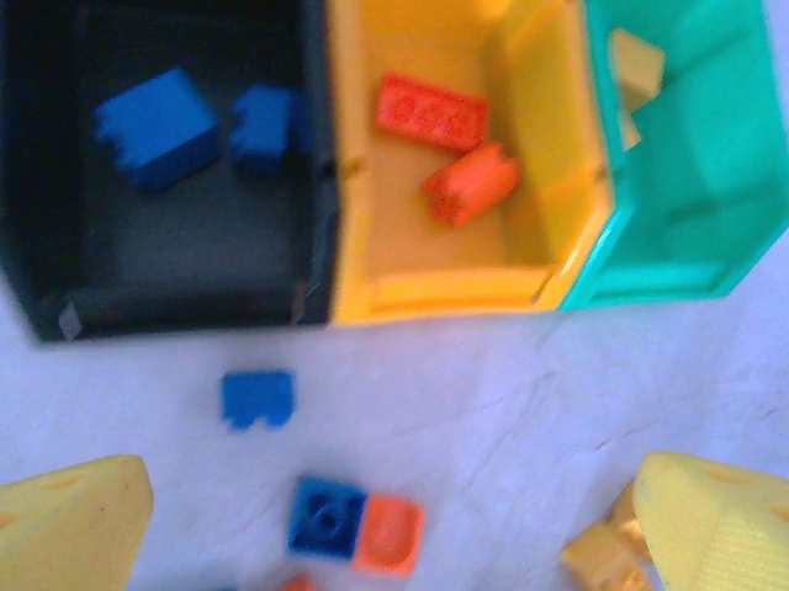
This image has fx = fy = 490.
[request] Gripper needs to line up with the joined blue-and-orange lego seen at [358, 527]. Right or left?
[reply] left
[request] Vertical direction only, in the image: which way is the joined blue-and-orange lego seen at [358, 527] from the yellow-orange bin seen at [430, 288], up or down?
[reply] down
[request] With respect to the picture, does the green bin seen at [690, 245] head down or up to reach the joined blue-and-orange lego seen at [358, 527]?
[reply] down
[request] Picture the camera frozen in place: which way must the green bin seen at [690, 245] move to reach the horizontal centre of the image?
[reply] left
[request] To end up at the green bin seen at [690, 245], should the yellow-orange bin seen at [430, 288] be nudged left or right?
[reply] right
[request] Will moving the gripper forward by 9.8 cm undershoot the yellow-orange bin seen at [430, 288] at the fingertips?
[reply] Yes
